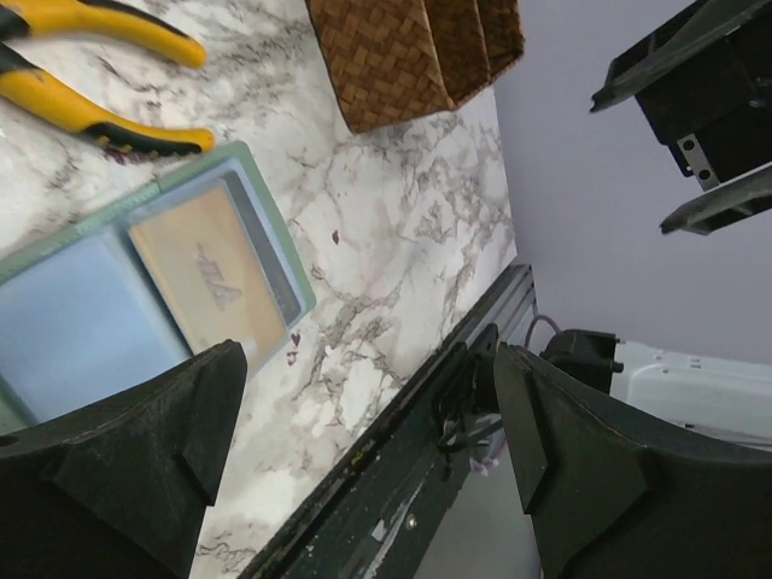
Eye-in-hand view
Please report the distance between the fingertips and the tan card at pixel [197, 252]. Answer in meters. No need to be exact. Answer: approximately 0.11 meters
